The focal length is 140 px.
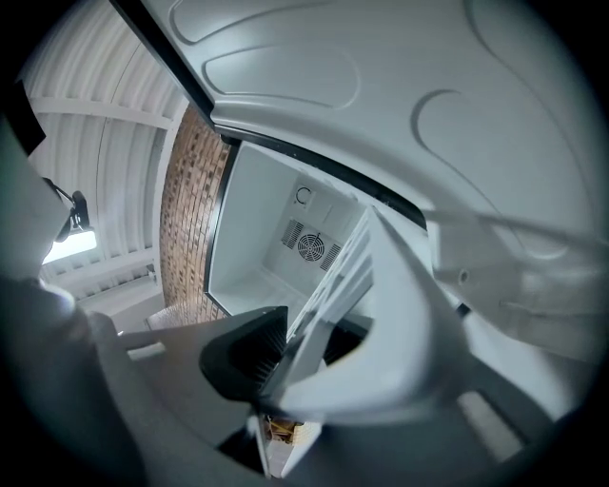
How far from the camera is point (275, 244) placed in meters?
0.47

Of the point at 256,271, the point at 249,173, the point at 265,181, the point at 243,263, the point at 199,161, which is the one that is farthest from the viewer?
the point at 199,161

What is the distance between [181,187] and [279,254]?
970 mm

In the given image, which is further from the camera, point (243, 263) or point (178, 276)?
point (178, 276)

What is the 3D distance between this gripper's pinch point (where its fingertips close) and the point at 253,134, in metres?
0.16

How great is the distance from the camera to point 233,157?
0.679 feet

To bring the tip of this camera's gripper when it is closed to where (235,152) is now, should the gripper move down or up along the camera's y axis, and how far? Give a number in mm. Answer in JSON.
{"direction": "up", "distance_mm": 199}

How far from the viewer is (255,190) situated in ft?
0.92

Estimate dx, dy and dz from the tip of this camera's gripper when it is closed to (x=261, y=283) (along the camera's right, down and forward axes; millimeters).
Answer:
(-136, 87, 333)

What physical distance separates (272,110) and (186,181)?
1.08 meters

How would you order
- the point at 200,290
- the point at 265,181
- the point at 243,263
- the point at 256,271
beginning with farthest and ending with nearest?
the point at 200,290 > the point at 256,271 > the point at 243,263 > the point at 265,181

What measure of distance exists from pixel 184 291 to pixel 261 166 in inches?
57.77

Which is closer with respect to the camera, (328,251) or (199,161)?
(328,251)

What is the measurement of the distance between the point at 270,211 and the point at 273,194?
0.05m

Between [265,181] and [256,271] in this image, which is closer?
[265,181]

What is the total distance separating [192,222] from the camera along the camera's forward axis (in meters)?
0.81

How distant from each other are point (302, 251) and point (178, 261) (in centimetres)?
122.3

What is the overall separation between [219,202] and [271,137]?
0.595ft

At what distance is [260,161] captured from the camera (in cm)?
23.7

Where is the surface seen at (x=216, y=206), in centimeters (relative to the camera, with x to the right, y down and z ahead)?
(-16.9, -6.4, 24.4)

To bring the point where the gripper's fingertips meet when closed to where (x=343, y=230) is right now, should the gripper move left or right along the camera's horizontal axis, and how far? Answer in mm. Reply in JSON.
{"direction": "right", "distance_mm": 110}

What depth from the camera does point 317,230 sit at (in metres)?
0.40

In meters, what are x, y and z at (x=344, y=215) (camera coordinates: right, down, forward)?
(0.104, -0.066, 0.369)

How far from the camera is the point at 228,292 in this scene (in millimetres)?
357

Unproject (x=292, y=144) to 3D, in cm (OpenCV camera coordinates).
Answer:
(-1.1, -8.4, 11.1)

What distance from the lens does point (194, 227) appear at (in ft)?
2.68

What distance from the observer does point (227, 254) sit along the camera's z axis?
1.036 feet
